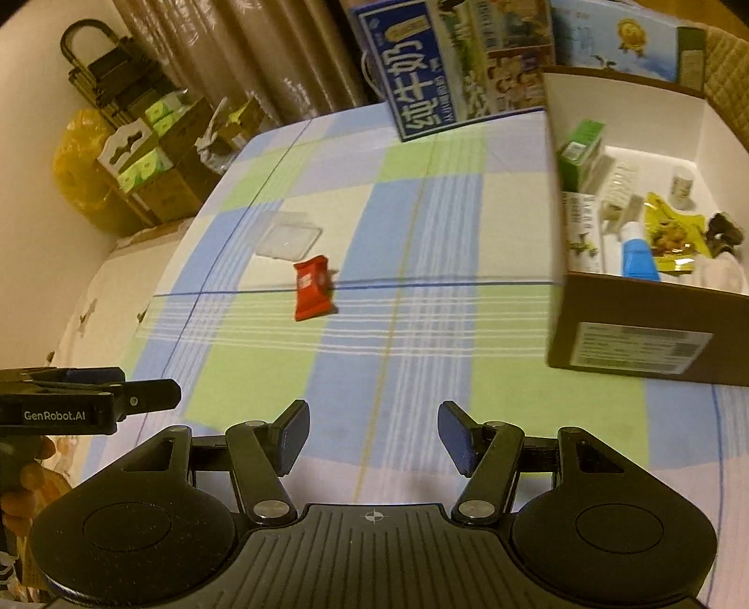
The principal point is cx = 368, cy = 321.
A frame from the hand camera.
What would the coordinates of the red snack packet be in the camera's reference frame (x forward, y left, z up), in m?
(0.355, 0.061, 0.044)
